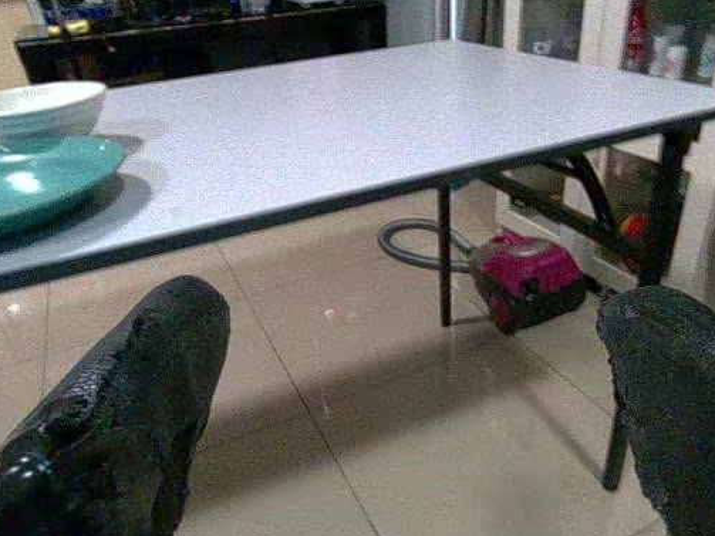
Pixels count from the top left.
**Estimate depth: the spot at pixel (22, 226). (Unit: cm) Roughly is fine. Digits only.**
43

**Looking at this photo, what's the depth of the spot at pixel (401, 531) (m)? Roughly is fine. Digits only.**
0.90

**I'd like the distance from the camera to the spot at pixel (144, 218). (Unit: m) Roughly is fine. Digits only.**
0.46

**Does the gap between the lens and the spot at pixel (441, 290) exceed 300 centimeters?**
no

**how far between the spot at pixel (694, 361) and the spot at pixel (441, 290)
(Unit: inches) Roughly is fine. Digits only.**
50

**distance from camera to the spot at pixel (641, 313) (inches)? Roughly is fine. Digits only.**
3

